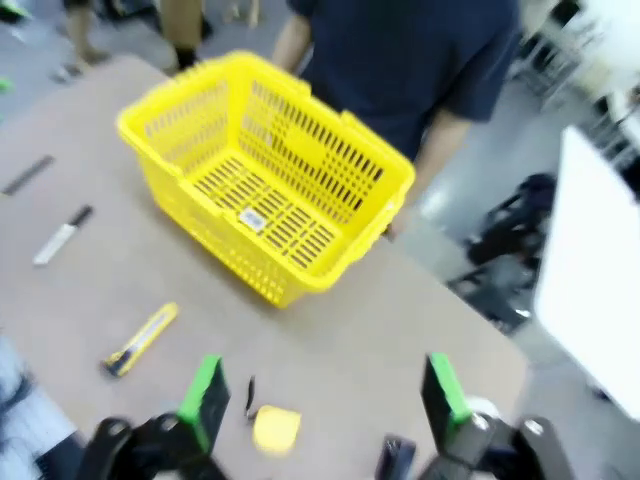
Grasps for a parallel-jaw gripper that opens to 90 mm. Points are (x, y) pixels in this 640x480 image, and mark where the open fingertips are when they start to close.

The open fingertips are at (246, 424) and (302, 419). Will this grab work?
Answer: Yes

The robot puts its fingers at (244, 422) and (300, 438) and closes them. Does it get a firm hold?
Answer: Yes

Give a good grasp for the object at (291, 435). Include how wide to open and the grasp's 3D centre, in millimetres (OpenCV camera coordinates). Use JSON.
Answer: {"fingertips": [[245, 419], [299, 437]], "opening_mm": 79, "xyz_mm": [-65, 251, 457]}

